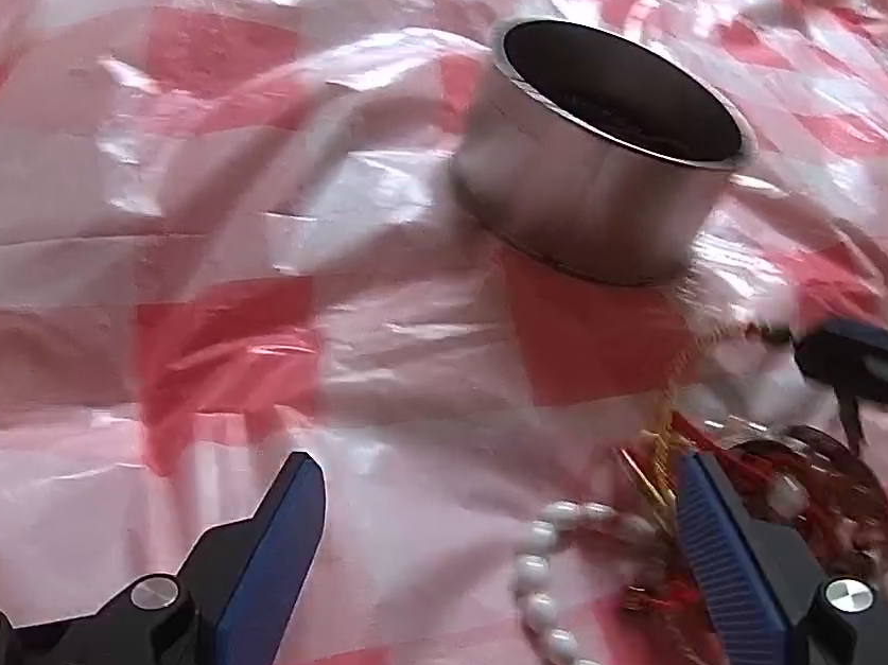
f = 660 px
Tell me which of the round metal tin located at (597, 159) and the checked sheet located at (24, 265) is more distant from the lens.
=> the round metal tin
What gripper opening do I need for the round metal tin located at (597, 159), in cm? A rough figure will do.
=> 9cm
